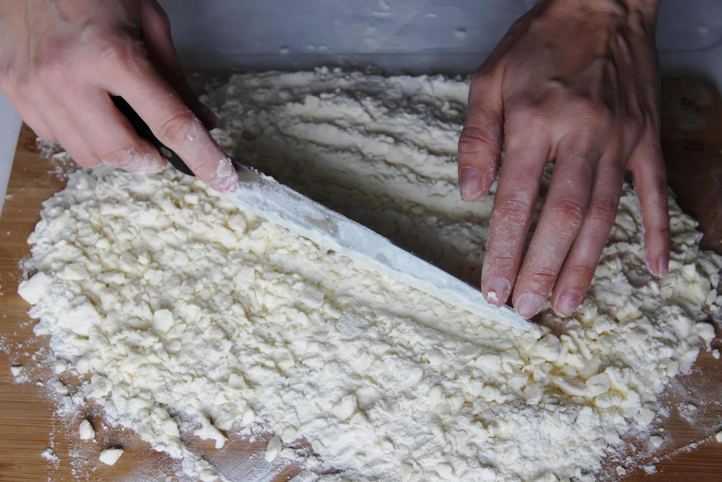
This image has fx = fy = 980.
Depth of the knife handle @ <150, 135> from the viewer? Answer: roughly 47.4 centimetres
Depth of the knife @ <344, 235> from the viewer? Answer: roughly 47.6 centimetres
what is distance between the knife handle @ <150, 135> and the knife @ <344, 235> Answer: roughly 10.5 centimetres
